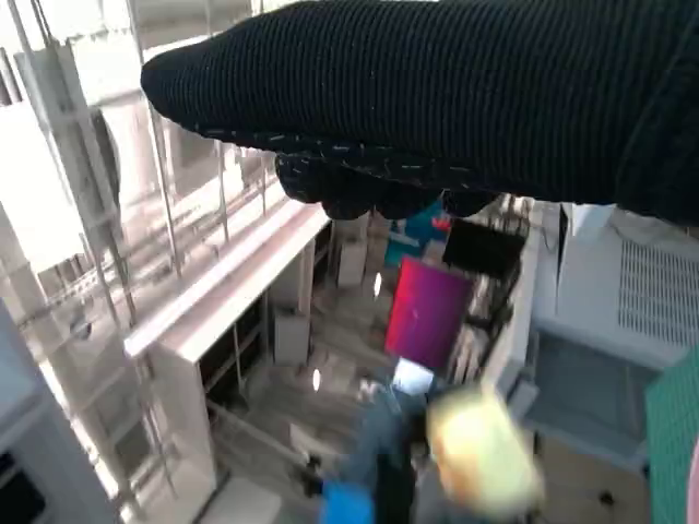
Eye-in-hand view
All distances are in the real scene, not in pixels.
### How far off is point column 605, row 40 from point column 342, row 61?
0.032 meters

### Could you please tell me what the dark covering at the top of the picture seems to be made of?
It seems to be made of ribbed, knitted fabric.

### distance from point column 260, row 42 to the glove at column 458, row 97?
0.032 meters

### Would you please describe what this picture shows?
A tilted, partly blurred view of an indoor workspace shows a black ribbed glove across the top, a pink and purple screen, a blurry person with light hair, and large bright windows on the left.

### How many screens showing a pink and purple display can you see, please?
Just one.

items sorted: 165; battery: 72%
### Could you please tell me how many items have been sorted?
165 items have been sorted.

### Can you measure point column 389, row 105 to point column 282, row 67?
0.018 meters

